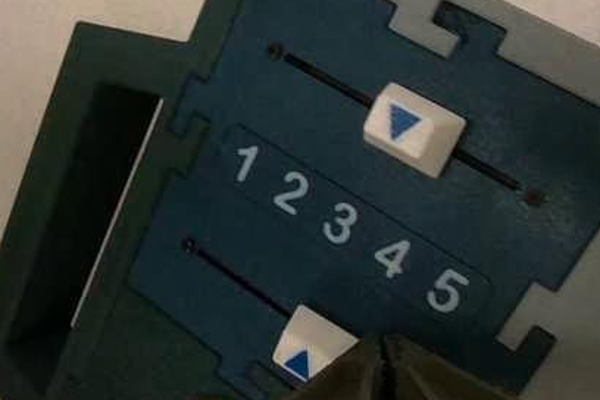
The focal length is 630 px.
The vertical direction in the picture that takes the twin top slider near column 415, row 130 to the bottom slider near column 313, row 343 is down.
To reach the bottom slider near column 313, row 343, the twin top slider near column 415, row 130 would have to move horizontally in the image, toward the left.
